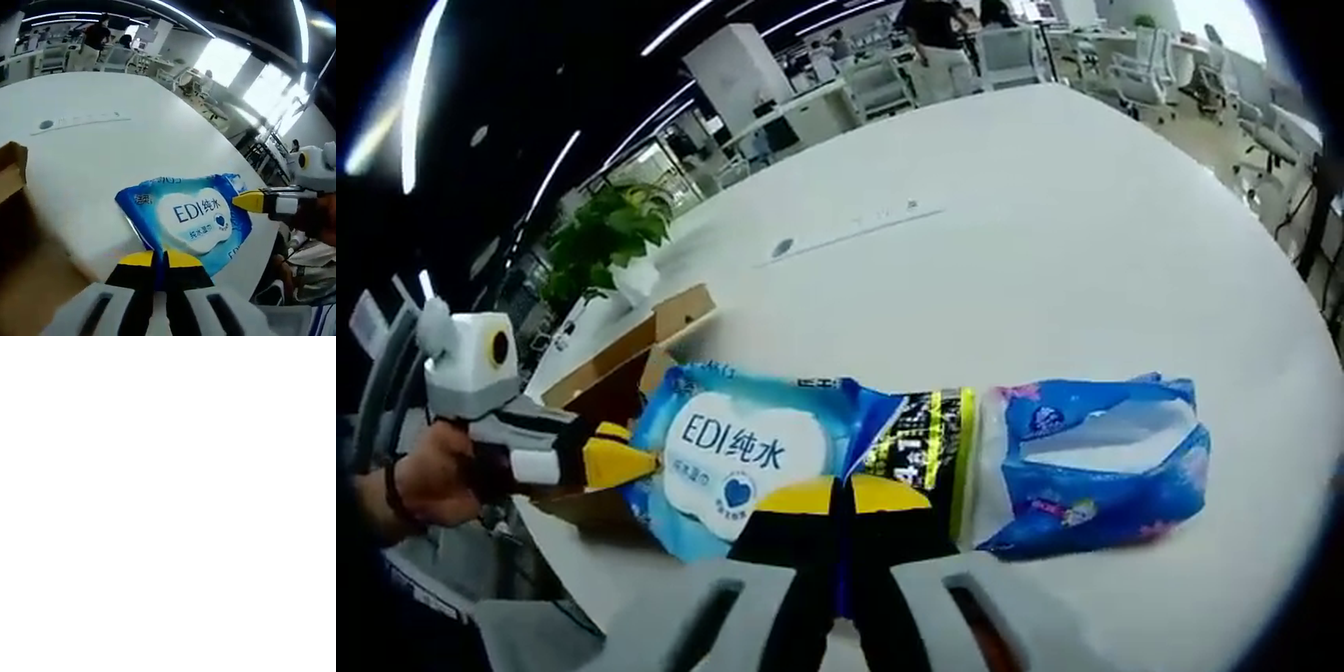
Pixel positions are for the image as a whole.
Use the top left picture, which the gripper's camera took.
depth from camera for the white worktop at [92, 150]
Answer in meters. 0.278 m
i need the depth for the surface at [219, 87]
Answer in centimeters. 260.7 cm
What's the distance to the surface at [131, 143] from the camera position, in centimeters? 34.2 cm
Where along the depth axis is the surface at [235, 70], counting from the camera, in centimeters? 307.5 cm
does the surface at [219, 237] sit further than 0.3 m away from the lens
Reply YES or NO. NO
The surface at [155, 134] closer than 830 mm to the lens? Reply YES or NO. YES
